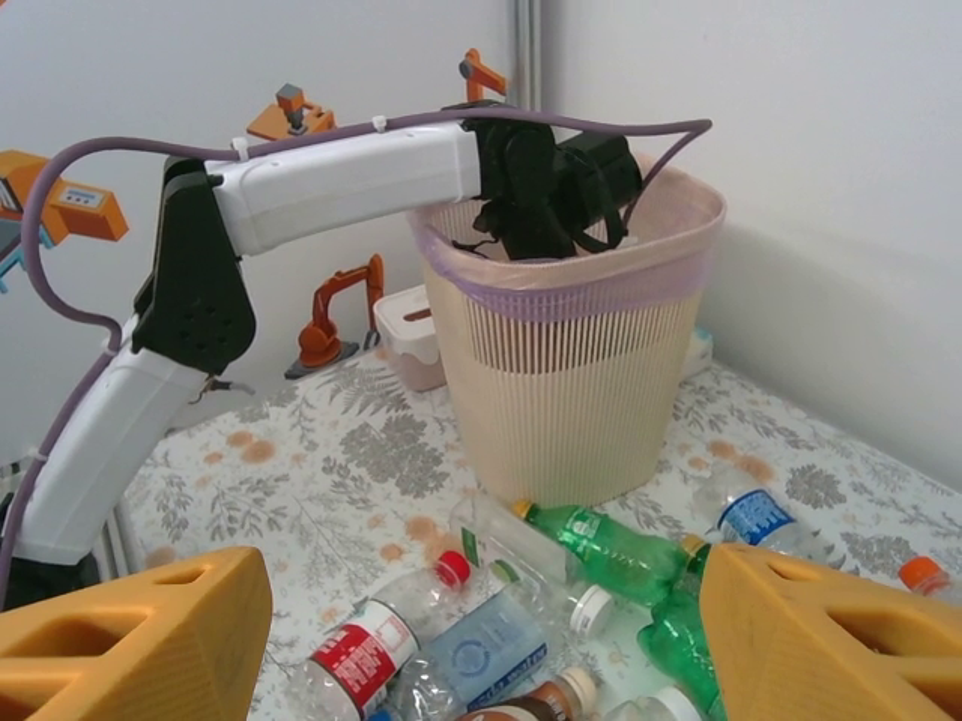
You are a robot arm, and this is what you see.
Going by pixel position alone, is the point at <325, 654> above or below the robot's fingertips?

The point at <325, 654> appears below the robot's fingertips in the frame.

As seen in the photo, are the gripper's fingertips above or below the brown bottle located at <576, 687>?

The gripper's fingertips appear above the brown bottle located at <576, 687> in the photo.

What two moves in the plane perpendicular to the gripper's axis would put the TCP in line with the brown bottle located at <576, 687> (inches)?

Go 2.7 in to the right and 13.4 in down.

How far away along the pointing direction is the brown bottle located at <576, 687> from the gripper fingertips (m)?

I'd say 0.216 m.

